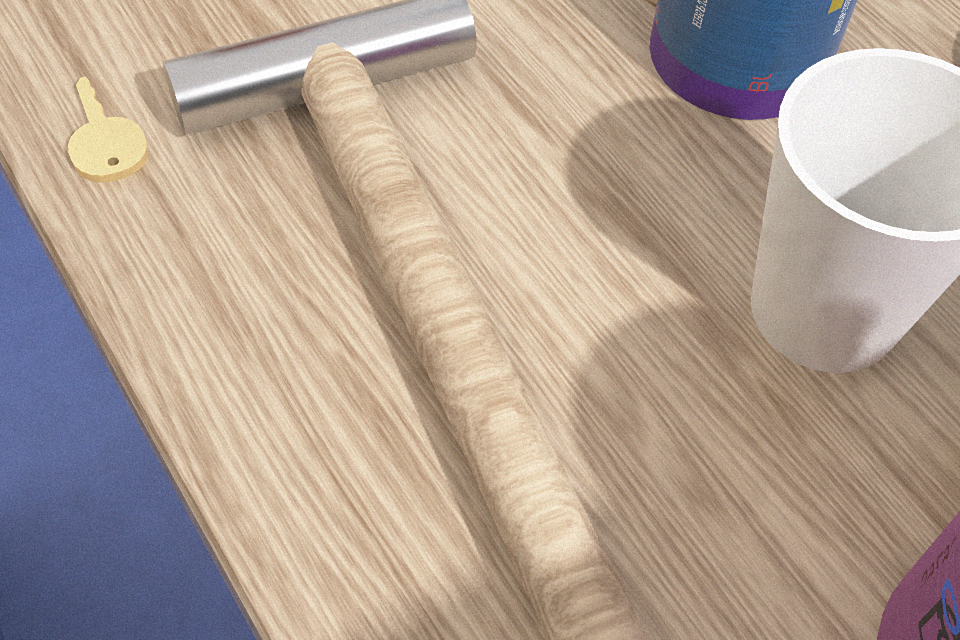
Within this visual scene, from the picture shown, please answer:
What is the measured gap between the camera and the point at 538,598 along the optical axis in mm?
332

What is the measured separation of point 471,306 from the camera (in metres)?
0.378

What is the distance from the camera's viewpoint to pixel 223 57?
0.429m

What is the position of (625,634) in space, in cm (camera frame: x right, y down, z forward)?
(3.8, 8.2, 32.1)

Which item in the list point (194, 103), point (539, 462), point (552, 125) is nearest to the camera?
point (539, 462)

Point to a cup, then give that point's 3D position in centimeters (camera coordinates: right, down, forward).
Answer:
(881,171), at (12.7, -4.7, 39.0)

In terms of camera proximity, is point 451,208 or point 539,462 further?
point 451,208

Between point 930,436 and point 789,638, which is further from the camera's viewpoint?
point 930,436

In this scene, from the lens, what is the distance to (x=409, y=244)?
38.9 centimetres

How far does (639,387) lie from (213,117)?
17.5cm

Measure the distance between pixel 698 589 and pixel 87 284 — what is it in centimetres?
21.8

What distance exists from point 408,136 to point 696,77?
10.7 centimetres

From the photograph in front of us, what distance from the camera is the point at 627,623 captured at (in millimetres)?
324

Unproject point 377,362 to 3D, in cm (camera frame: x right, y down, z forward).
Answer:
(-3.3, 1.4, 39.4)

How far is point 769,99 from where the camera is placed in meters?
0.447

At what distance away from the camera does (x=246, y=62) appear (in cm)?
42.9

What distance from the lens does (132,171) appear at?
43.2 cm

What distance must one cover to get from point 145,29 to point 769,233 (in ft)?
0.831
